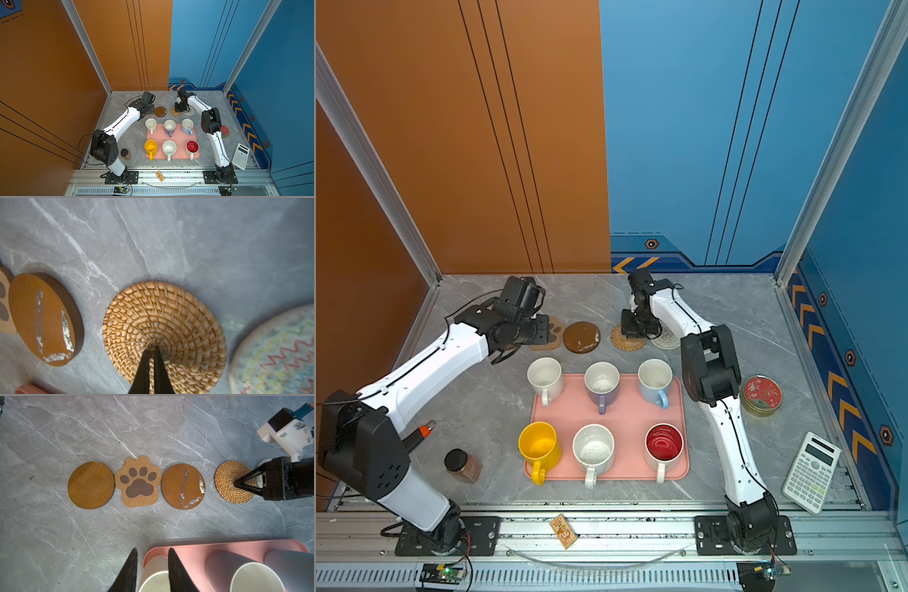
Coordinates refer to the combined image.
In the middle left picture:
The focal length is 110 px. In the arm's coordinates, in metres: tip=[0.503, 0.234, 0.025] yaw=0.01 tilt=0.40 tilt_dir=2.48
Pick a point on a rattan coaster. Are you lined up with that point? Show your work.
Rattan coaster: at (161, 317)
Where the gripper would land: (154, 349)
Offset right in the image ≈ 0.007 m
Offset up in the image ≈ 0.034 m
Image right, in the arm's axes = (cos(yaw), sin(yaw)) = (cos(0.01), sin(0.01)) = (1.000, 0.010)
Image up, in the arm's axes = (-sin(yaw), cos(yaw)) = (-0.010, 1.000)
Move = offset right × image right + offset up × image up = 0.007 × (1.000, 0.010) + 0.034 × (-0.010, 1.000) = (0.007, 0.034) m
Goal = tip + move = (0.503, 0.234) + (0.007, 0.034) = (0.510, 0.268) m
Distance to move = √(0.007² + 0.034²) = 0.035 m
Lined up (within 0.02 m)? 0.035 ≥ 0.02, so no
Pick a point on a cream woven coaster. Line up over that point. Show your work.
Cream woven coaster: at (280, 350)
Where the gripper would land: (154, 349)
Offset right in the image ≈ 0.081 m
Offset up in the image ≈ 0.023 m
Image right, in the arm's axes = (cos(yaw), sin(yaw)) = (cos(0.01), sin(0.01)) = (1.000, 0.010)
Image up, in the arm's axes = (-sin(yaw), cos(yaw)) = (-0.010, 1.000)
Move = offset right × image right + offset up × image up = 0.081 × (1.000, 0.010) + 0.023 × (-0.010, 1.000) = (0.081, 0.024) m
Goal = tip + move = (0.503, 0.234) + (0.081, 0.024) = (0.584, 0.258) m
Distance to move = √(0.081² + 0.024²) = 0.084 m
Lined up before moving (within 0.02 m)? 0.084 ≥ 0.02, so no
